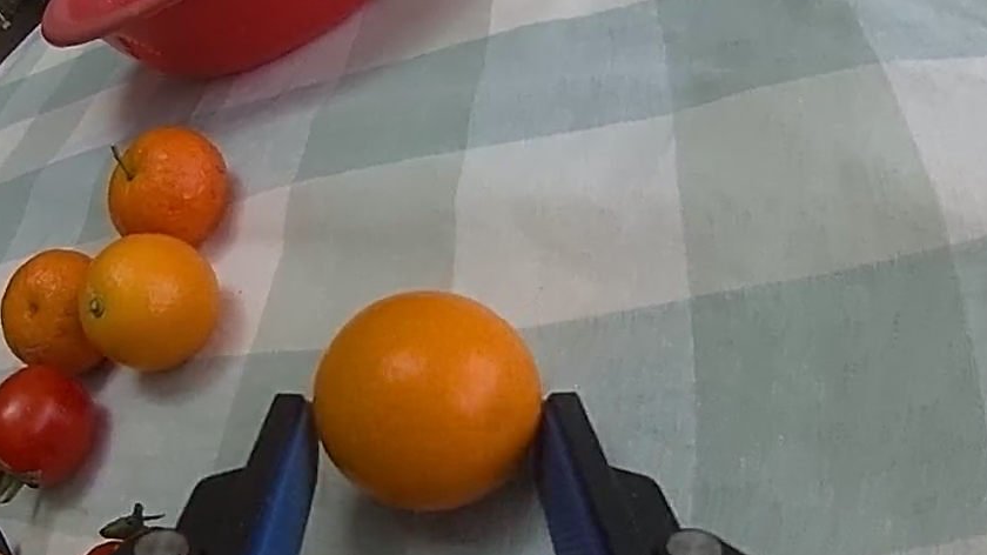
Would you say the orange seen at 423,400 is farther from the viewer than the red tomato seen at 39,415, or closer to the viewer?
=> closer
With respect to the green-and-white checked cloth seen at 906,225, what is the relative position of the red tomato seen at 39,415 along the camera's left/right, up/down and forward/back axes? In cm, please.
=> left 19.2cm, down 4.8cm and forward 4.4cm
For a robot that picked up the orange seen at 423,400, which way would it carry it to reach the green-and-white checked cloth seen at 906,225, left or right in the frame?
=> right
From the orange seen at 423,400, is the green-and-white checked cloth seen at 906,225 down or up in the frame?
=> up
